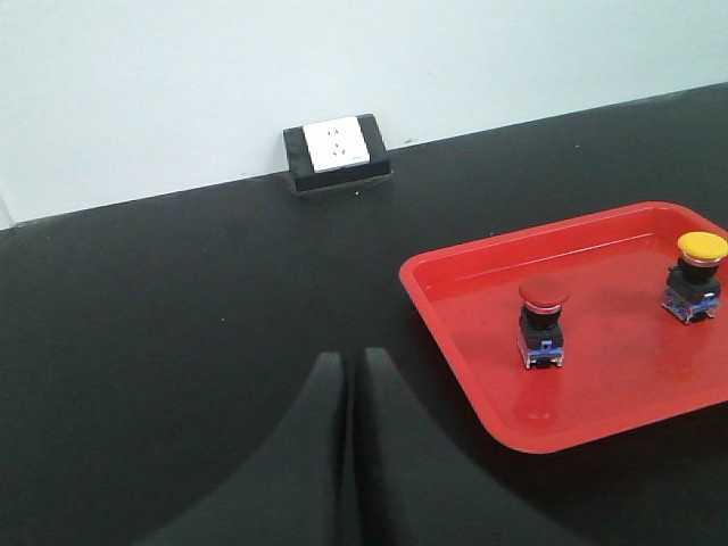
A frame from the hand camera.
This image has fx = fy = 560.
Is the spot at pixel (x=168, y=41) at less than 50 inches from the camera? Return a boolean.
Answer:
True
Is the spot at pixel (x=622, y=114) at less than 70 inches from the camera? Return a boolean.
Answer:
True
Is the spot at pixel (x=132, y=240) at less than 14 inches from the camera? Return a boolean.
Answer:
False
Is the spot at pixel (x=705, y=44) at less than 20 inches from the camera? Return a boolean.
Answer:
False
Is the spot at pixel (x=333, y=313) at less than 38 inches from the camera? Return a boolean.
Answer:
True
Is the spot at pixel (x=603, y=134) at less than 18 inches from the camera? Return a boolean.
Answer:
False
